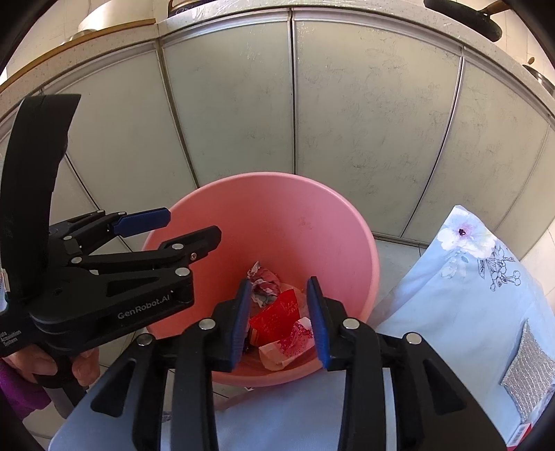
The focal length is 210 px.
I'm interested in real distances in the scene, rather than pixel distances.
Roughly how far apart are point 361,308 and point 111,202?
568mm

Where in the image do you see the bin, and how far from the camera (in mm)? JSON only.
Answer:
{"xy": [277, 215], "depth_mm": 287}

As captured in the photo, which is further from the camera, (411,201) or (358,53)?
(411,201)

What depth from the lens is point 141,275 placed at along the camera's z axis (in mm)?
81

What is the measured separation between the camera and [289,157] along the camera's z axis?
58.7 centimetres

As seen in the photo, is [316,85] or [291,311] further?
[316,85]

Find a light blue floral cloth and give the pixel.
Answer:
(468, 295)

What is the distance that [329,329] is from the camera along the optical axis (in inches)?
3.03

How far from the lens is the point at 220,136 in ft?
1.930

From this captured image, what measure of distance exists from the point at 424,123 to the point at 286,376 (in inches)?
22.15

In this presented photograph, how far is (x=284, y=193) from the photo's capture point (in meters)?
0.260

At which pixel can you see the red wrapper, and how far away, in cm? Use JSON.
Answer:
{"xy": [275, 317], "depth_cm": 26.7}

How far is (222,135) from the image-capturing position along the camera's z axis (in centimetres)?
58.4

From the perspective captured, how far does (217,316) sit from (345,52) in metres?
0.512

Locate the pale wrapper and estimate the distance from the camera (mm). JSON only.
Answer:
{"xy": [291, 345], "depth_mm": 252}

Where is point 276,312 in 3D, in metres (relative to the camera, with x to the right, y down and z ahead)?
(-0.001, 0.112, 0.272)

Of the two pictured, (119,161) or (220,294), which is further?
(119,161)

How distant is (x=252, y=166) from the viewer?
25.52 inches

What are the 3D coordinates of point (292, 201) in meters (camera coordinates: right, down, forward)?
(0.018, -0.034, 0.265)

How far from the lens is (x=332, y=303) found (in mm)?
95

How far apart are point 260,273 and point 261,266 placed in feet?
0.051
